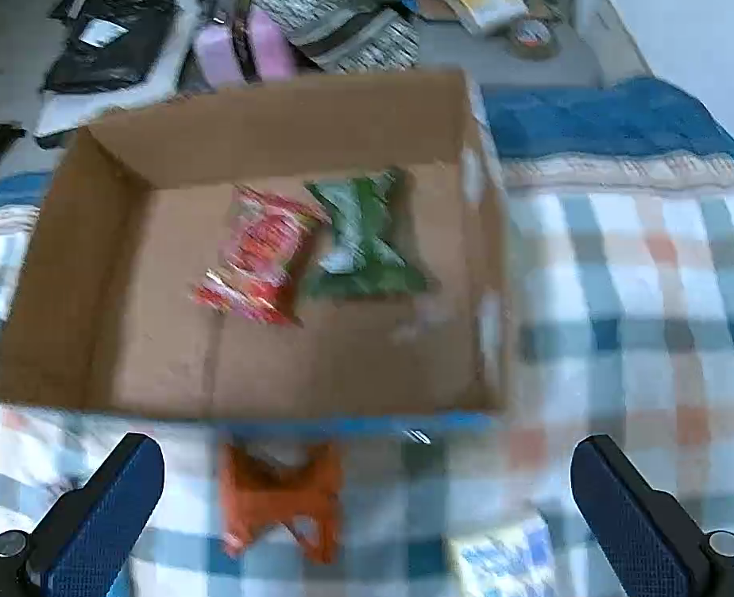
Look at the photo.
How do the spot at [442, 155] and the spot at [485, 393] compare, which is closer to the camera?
the spot at [485, 393]
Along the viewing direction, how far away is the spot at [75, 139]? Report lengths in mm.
353 millimetres
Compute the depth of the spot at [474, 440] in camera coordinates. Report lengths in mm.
321 millimetres
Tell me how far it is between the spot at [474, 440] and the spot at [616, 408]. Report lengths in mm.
108 millimetres
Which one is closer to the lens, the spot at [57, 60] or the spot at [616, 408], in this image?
the spot at [616, 408]
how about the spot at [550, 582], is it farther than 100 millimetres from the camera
yes
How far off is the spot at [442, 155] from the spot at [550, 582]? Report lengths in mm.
346 millimetres
